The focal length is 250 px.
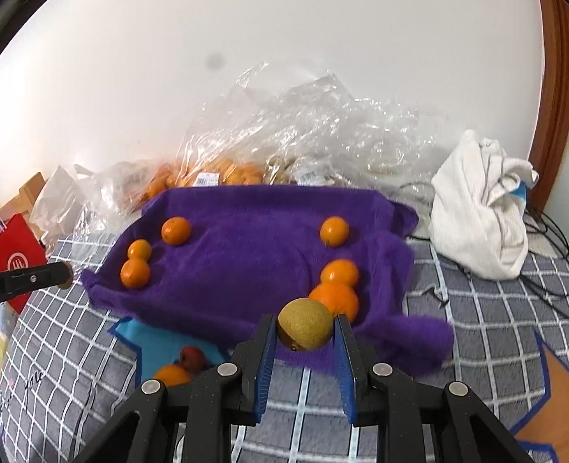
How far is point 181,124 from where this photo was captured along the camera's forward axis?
461 mm

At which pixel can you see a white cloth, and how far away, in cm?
[481, 215], 19.7 cm

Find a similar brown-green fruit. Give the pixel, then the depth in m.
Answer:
(305, 325), 0.104 m

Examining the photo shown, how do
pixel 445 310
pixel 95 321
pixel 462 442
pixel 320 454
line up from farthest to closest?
pixel 95 321, pixel 445 310, pixel 320 454, pixel 462 442

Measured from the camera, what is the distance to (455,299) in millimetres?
200

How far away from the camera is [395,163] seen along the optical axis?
1.168 feet

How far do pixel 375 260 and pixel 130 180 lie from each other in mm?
437

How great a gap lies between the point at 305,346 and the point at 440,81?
1.482 feet

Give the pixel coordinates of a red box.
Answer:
(12,257)

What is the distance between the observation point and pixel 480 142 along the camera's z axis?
1.091 ft

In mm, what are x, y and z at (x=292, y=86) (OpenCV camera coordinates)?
(9, -245, 378)

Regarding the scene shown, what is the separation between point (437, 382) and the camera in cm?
14.7

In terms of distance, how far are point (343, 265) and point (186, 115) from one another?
0.430 meters

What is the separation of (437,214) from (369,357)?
23.7 cm

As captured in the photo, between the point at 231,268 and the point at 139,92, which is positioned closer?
the point at 231,268

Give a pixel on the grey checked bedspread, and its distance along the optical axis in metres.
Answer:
(484, 306), 0.188 metres

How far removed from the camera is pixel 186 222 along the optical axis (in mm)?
319

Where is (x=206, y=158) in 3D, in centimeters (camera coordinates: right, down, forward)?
(-13.9, -13.1, 42.4)

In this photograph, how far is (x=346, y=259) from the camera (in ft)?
0.861

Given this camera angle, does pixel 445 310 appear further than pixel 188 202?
No

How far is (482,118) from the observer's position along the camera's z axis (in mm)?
325

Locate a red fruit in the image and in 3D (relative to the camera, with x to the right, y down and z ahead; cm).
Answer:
(191, 356), at (-8.0, 10.2, 18.4)
